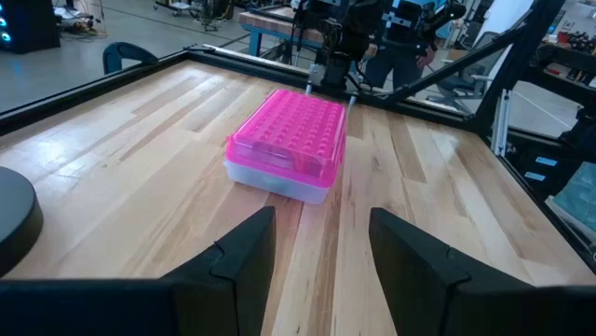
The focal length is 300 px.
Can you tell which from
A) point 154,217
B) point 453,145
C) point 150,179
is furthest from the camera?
point 453,145

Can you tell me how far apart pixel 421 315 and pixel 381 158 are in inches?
18.06

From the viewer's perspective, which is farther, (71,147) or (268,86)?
(268,86)

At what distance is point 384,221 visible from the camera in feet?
0.30

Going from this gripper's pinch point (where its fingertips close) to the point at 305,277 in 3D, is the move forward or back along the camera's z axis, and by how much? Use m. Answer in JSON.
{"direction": "forward", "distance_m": 0.168}

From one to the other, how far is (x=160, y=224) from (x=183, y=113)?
0.26 meters

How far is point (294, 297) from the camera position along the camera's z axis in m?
0.26

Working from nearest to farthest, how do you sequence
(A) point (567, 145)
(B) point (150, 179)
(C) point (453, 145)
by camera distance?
(B) point (150, 179), (C) point (453, 145), (A) point (567, 145)

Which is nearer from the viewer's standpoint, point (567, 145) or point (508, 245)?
point (508, 245)

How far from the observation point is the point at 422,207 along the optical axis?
0.41 meters

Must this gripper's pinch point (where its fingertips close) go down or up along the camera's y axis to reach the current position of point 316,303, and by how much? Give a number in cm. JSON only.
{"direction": "down", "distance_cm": 9.4}

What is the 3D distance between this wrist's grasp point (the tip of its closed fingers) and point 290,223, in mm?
228

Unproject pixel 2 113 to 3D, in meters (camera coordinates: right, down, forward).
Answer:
(-0.366, -0.070, 0.367)

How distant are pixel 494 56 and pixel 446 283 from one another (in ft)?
2.70

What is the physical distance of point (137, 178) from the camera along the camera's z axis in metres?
0.34

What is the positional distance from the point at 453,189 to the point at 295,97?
11.24 inches

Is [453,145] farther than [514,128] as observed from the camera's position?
No

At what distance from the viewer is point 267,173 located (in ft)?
1.12

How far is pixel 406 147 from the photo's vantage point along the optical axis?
576 millimetres

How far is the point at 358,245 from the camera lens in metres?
0.33

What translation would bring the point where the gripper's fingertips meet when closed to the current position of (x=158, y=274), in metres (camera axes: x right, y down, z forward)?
(-0.128, 0.068, 0.140)

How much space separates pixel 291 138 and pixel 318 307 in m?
0.18

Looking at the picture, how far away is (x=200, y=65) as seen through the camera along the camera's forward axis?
743 millimetres

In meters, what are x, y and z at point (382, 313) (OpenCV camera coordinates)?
(0.071, 0.124, 0.261)

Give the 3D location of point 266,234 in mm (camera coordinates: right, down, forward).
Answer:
(-10, 18, 87)

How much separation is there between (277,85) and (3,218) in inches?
22.90

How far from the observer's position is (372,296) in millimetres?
274
